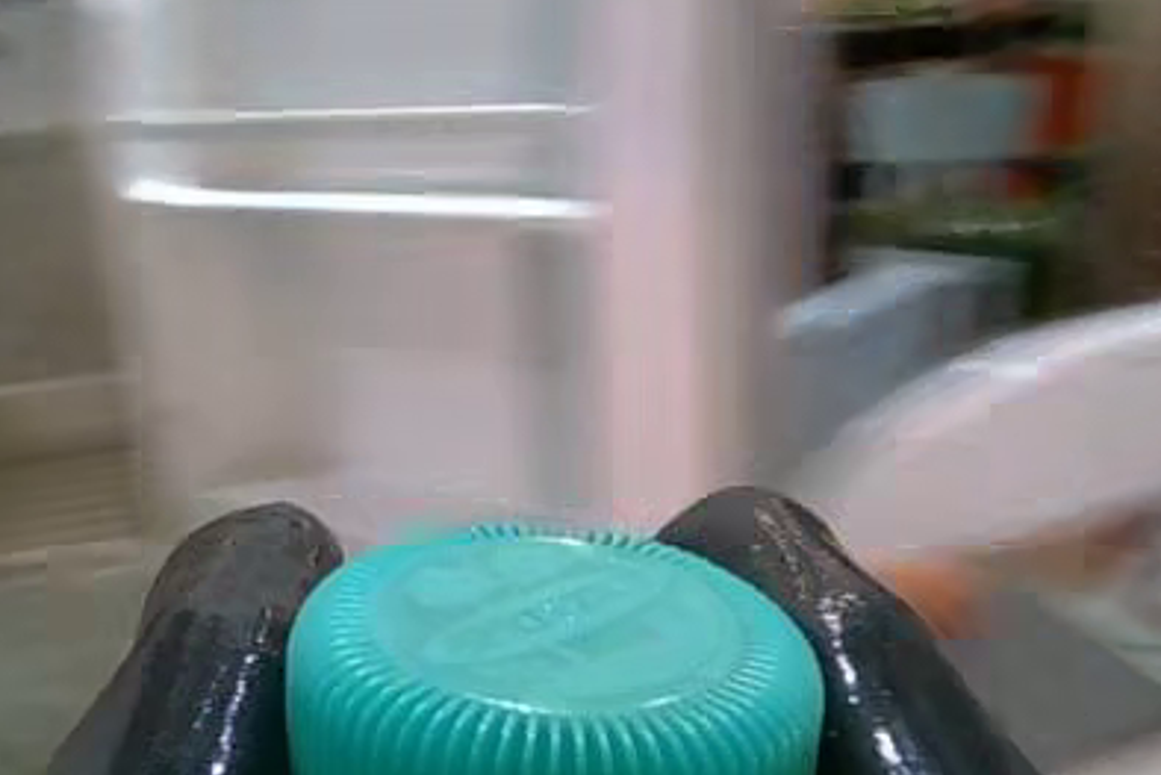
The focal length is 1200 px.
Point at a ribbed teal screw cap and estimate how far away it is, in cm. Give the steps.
Position in the image: (552, 726)
Edge pixels: (296, 772), (811, 772)
Apparent span = 811 - 296 = 515 px
True span ≈ 2.8 cm
Distance = focal length · true span / apparent span = 1200 · 2.8 / 515 = 6.5 cm
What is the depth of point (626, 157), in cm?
52.4
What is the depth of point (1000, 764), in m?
0.065
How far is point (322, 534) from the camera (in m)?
0.092
